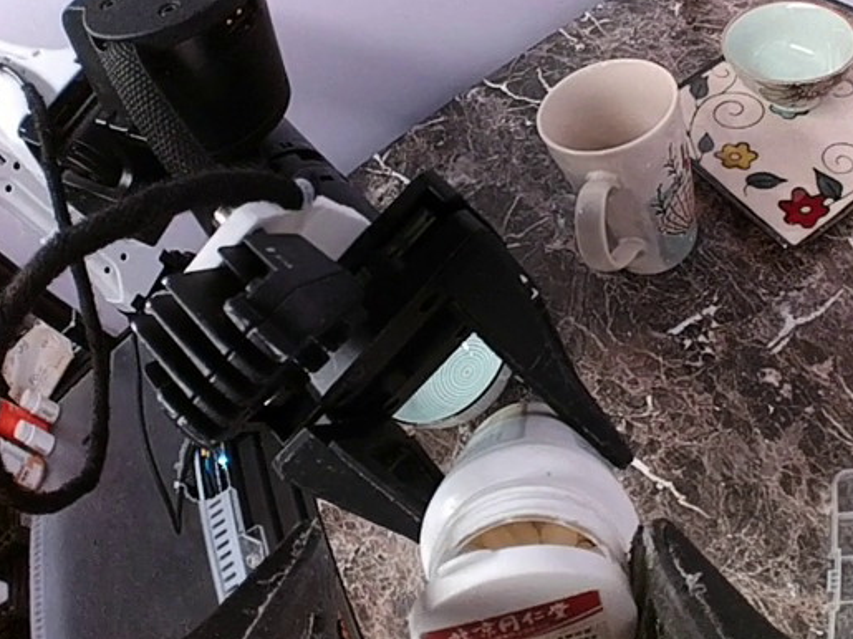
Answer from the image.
(1) What's the hand-relative offset to the white plastic pill bottle, in m?
Solution: 0.01 m right, 0.01 m up, 0.00 m back
(2) What's the along-axis gap between the gripper tips and the flowered plate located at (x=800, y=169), in m?
Solution: 0.33 m
(3) Is the closest approach of the TCP's axis to the mug located at (x=613, y=128) within 0.04 m? Answer yes or no.
Solution: no
(4) How far does the flowered plate sit to either side of the jaws, in m?
Solution: 0.25 m right
(5) how far do I still have to push forward to be even with the mug located at (x=613, y=128)
(in m)
Solution: 0.32 m
